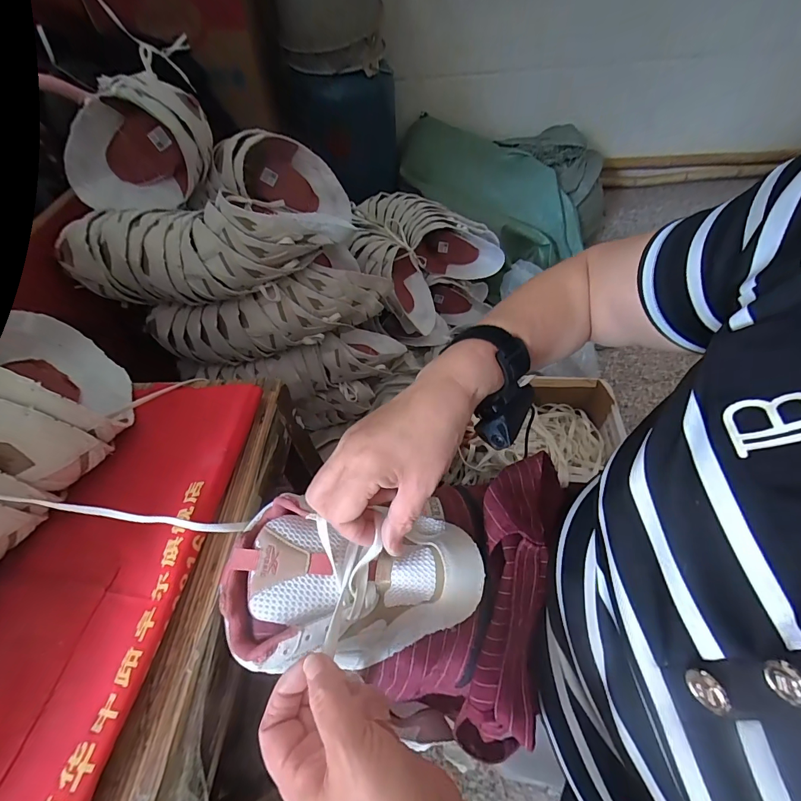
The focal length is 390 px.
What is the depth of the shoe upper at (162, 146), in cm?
61.0
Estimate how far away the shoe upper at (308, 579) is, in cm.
31.4
